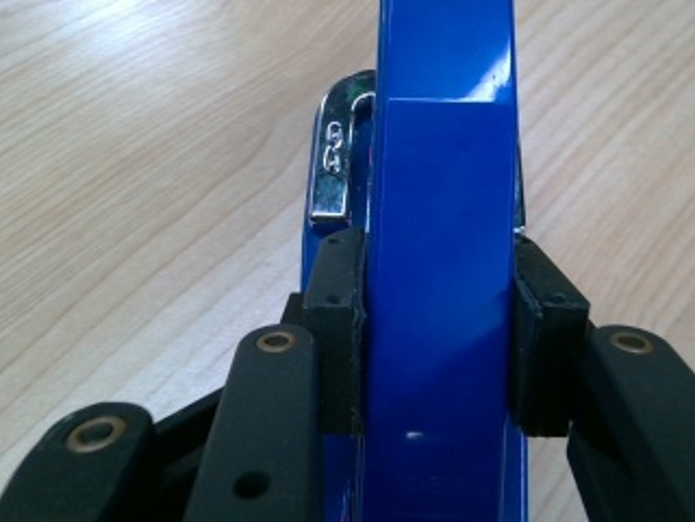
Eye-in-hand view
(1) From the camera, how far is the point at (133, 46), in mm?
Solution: 155
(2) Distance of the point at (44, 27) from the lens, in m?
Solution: 0.158
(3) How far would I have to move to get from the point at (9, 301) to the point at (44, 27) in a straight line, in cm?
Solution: 9.2
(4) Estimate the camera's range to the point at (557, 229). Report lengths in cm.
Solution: 13.0
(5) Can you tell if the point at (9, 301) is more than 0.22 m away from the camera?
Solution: no
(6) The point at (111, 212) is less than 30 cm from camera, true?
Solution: yes
